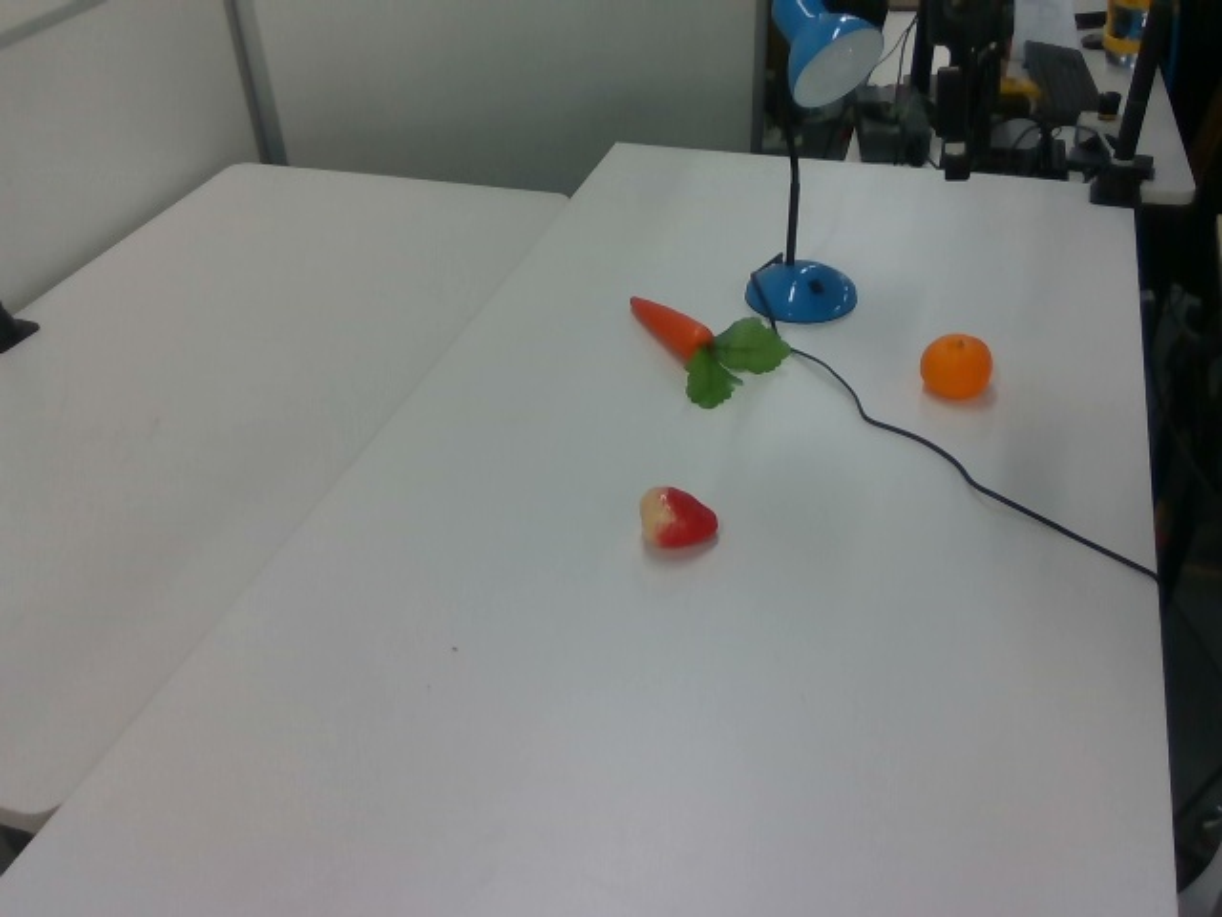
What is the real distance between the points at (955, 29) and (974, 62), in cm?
3.3
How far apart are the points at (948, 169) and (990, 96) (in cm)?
9.7
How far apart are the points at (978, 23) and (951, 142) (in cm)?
9.9
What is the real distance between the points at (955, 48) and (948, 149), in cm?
8.5
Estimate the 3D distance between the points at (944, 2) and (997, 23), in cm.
4.9
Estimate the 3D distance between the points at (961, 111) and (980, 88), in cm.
4.3
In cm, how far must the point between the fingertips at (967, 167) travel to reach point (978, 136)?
4.6
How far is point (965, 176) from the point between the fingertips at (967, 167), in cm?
4.8
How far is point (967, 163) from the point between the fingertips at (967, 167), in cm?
5.1
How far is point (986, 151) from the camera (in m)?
1.115
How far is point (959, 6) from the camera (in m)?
0.992
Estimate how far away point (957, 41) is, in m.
1.005
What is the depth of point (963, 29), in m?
0.999
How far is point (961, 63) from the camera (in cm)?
101.4
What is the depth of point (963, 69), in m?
0.988
